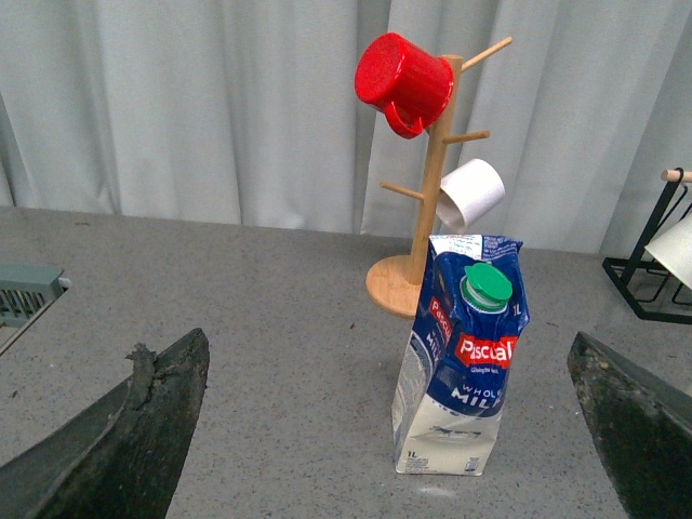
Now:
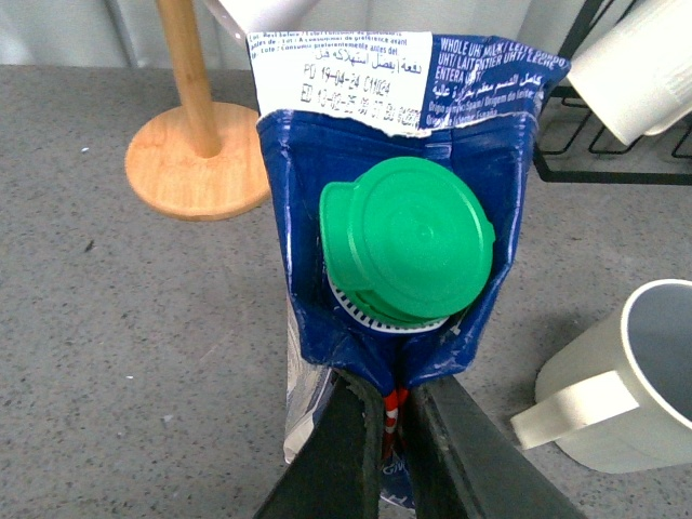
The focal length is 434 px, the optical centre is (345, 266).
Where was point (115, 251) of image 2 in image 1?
[367, 330]
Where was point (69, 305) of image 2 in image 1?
[347, 354]
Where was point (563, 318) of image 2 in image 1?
hidden
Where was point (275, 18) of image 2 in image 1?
[478, 212]
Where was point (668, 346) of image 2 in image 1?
out of view
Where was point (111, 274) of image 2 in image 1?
[368, 341]
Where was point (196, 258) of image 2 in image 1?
hidden
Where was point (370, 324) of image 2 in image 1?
moved
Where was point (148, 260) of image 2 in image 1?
[387, 336]
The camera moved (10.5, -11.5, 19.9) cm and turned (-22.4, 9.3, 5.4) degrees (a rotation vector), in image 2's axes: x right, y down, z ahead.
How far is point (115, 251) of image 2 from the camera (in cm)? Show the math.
Match in image 1: (367, 330)
Lens distortion: small
Corrected for the turn = (367, 330) rotated by (22.4, -9.3, -5.4) degrees = (293, 158)
Parallax in x = 293 - 115 = 178 px
Pixels from centre = 293 - 345 = -52 px
Depth = (focal length * move right - pixels from centre * move ahead) / parallax = (434 * 10.5 - (-52) * 19.9) / 178 = (4557 - (-1034.8)) / 178 = 5591.8 / 178 = 31.4 cm
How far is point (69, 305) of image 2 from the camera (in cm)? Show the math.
Match in image 1: (347, 354)
Lens distortion: small
Corrected for the turn = (347, 354) rotated by (22.4, -9.3, -5.4) degrees = (275, 185)
Parallax in x = 275 - 69 = 206 px
Pixels from centre = 275 - 345 = -70 px
Depth = (focal length * move right - pixels from centre * move ahead) / parallax = (434 * 10.5 - (-70) * 19.9) / 206 = (4557 - (-1393)) / 206 = 5950 / 206 = 28.9 cm
